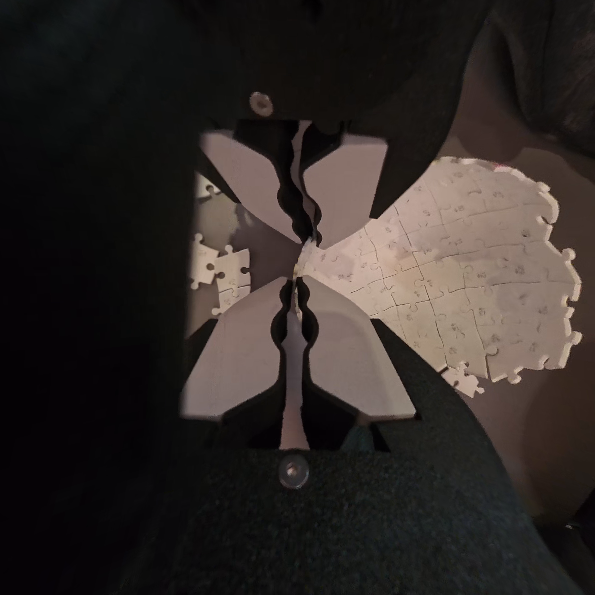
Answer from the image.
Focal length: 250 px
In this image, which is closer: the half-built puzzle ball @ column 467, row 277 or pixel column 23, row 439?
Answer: Looks like pixel column 23, row 439.
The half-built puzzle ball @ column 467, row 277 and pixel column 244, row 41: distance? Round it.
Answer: I'd say 18 cm.
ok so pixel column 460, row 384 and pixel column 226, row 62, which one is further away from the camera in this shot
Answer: Pixel column 460, row 384, it's more distant.
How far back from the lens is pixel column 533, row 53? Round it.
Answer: Pixel column 533, row 53 sits about 19 cm away.
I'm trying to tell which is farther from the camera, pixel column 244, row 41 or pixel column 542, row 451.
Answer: pixel column 542, row 451
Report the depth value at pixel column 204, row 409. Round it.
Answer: 6 cm or so.
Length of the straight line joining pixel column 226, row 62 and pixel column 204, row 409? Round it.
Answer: roughly 8 cm
